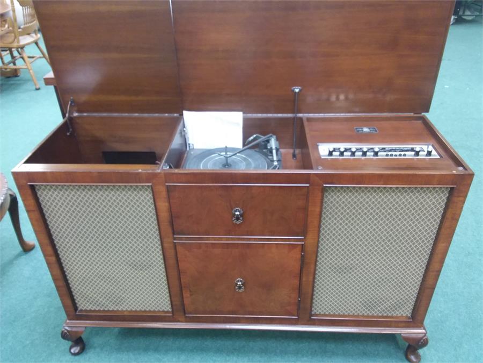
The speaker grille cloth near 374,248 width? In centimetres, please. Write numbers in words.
thirty-seven centimetres
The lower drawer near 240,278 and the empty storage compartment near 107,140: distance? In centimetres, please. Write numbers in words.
seventy-one centimetres
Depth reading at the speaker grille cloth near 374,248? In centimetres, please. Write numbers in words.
one hundred seventy-four centimetres
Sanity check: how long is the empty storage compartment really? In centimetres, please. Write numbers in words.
fifty-five centimetres
